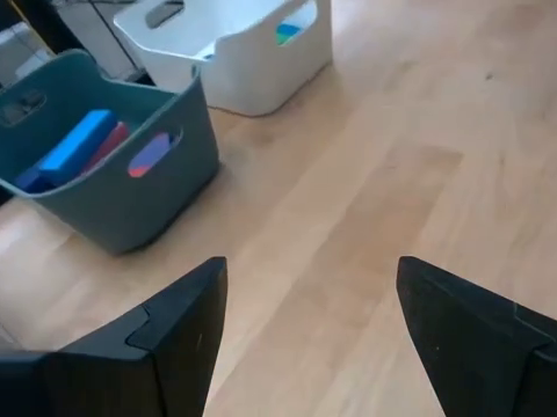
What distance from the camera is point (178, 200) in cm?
27.2

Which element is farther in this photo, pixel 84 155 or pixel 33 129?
pixel 33 129

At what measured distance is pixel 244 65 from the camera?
0.304m

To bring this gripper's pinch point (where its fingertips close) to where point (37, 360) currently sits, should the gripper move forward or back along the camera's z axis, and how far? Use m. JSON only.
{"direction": "back", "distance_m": 0.073}

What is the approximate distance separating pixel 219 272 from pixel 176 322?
0.027 m

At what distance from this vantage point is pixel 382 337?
0.187m

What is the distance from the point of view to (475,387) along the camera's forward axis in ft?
0.229

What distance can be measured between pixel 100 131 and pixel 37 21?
2.822 meters

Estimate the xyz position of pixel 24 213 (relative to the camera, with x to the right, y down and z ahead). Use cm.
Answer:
(-22.9, 0.5, 33.4)

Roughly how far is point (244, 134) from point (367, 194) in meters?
0.132

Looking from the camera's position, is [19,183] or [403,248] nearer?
[403,248]

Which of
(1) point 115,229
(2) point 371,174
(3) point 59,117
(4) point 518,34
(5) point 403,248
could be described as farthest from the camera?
(3) point 59,117

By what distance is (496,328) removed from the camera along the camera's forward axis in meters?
0.064

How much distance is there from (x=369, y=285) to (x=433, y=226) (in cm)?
5.4

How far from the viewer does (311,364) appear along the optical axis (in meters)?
0.186

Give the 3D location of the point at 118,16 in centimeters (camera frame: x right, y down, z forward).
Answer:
(-16.4, -19.7, 38.4)

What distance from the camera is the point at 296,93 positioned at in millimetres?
356

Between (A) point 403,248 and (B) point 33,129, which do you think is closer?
(A) point 403,248

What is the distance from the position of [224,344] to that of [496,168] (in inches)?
7.84

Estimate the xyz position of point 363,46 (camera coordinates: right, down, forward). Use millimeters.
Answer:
(87, -165, 384)

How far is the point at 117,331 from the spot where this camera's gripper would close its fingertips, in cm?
5.8

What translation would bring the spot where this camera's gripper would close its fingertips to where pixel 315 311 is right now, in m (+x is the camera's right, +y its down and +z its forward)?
(0.011, 0.036, 0.095)

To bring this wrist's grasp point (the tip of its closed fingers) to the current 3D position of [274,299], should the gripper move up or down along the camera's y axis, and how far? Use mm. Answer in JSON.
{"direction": "down", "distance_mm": 32}

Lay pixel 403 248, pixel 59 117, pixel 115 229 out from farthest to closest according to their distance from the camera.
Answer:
pixel 59 117
pixel 115 229
pixel 403 248

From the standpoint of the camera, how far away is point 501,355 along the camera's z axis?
6.2 centimetres

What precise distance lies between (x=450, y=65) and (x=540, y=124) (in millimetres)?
102

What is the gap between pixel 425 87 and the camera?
0.314 metres
